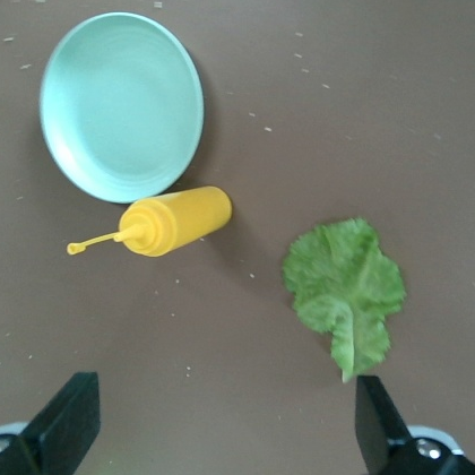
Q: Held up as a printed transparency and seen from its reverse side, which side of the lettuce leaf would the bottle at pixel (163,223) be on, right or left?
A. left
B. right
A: B. right
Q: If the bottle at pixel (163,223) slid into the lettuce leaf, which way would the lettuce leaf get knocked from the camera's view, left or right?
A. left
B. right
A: B. right
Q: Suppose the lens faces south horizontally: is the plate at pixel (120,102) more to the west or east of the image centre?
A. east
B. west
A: A. east
